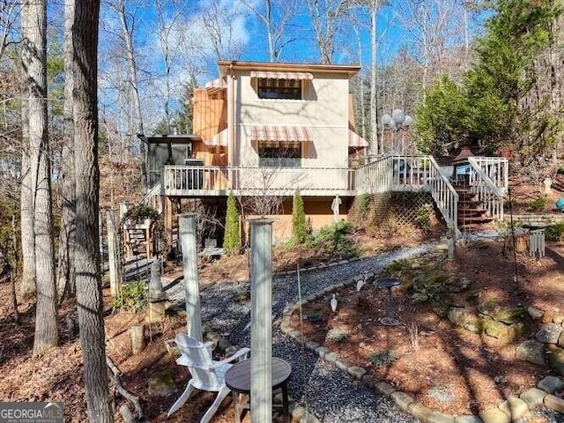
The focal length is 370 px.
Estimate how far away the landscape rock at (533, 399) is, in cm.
361.5
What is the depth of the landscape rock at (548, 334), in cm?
434.0
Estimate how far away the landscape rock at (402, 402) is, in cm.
381.4
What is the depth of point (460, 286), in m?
5.758
